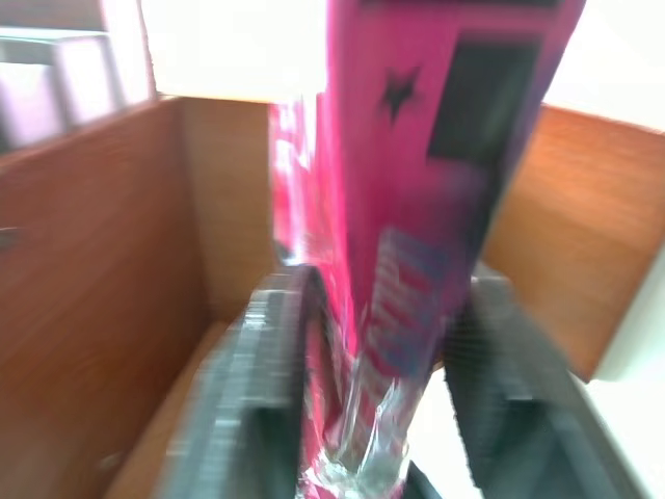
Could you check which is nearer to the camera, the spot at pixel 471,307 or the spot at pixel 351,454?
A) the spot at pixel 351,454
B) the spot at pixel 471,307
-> B)
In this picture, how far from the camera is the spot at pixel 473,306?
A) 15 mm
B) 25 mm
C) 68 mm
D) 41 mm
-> C)
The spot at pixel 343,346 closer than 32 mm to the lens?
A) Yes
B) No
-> B)
